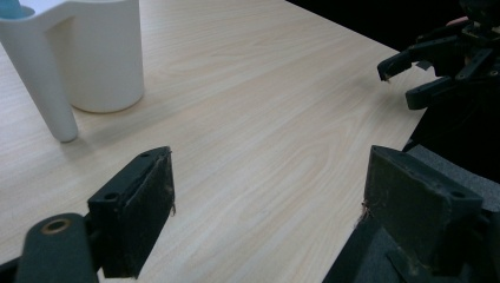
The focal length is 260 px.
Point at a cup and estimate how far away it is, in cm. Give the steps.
Location: (106, 53)
Opposite edges: (17, 71), (142, 71)
Apparent span = 142 − 17 = 125 px
Actual span ≈ 9.2 cm
Distance = focal length × actual span ÷ apparent span = 260 × 9.2 ÷ 125 = 19.1 cm
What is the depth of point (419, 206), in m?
0.070
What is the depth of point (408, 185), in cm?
7.4
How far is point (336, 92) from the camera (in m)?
0.349
